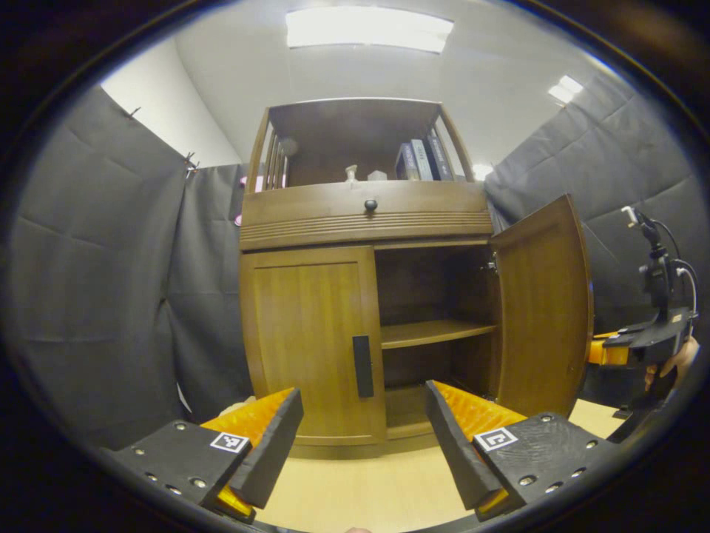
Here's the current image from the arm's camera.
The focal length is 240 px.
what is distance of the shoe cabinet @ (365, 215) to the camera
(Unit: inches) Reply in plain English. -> The camera is 10.5 inches from the shoe cabinet @ (365, 215).
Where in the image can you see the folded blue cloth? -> I'd need a view that shows the folded blue cloth, and this one doesn't.
